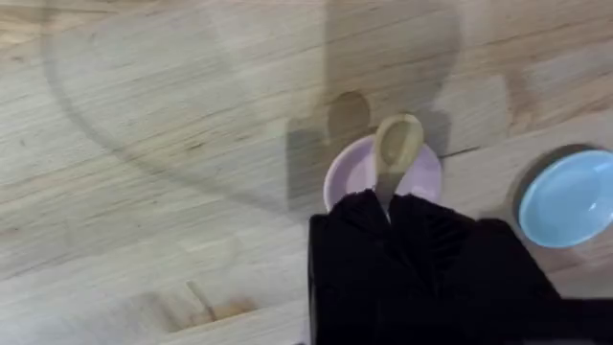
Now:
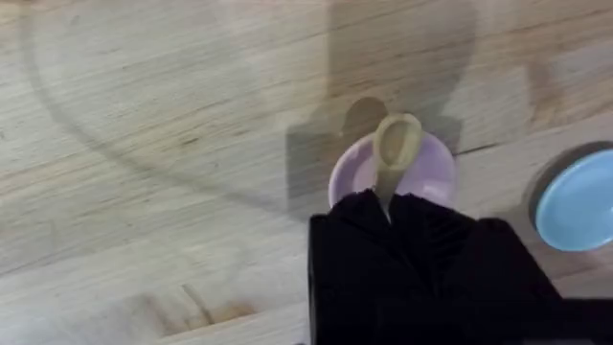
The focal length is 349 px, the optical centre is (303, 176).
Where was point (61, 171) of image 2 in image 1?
[77, 174]
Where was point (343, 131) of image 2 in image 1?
[334, 137]
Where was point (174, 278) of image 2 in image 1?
[180, 276]
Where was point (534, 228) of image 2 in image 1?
[519, 226]
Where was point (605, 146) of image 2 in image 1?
[581, 148]
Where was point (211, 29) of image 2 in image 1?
[215, 44]
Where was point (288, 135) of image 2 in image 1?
[287, 140]
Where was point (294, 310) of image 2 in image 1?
[293, 306]
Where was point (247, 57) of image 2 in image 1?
[248, 70]
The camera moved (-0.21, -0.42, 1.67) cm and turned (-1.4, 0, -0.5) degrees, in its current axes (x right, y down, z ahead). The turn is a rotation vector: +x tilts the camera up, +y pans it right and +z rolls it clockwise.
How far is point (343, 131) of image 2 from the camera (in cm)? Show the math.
Same point in image 1: (334, 137)
Lens distortion: small
With the camera's turn undone = (334, 137) rotated by (1.4, 0, 0.5) degrees = (334, 129)
Disparity in x = 334 − 343 = -9 px, too small to triangulate
Estimated depth ≈ 20.8 cm
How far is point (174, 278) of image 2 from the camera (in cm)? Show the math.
Same point in image 1: (180, 276)
Lens distortion: small
With the camera's turn undone = (180, 276) rotated by (1.4, 0, 0.5) degrees = (180, 266)
Disparity in y = 266 − 278 = -12 px
Pixels from centre = 266 − 176 = 90 px
Depth = (focal length × move down − pixels from centre × move ahead) / disparity = (349 × (-0.42) − 90 × 1.67) / (-12) = (-146.58 − 150.3) / (-12) = -296.88 / (-12) = 24.7 cm
